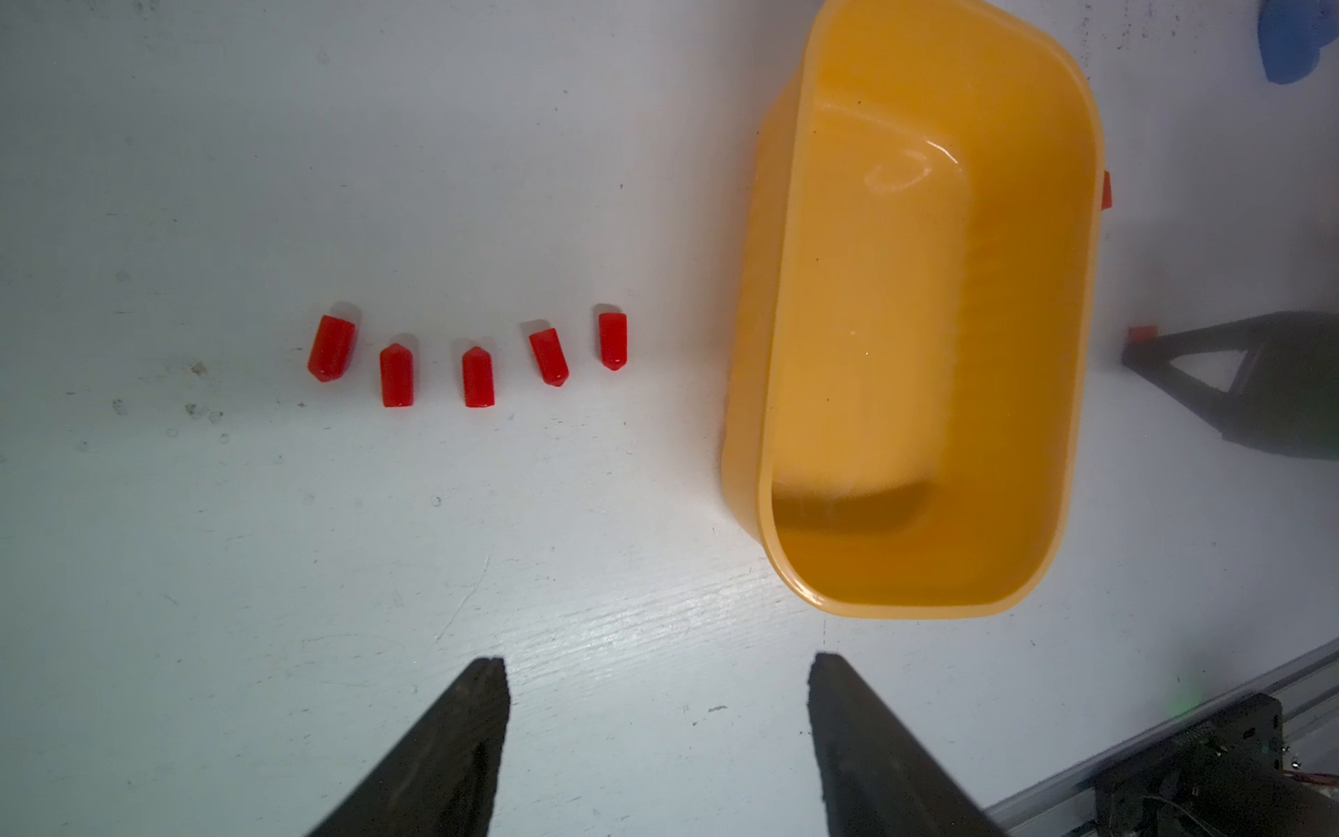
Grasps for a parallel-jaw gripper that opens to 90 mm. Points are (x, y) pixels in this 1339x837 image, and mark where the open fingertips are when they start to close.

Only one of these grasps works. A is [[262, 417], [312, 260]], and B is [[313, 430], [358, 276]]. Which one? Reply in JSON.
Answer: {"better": "B", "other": "misses"}

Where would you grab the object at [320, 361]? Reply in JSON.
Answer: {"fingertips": [[319, 412], [349, 293]]}

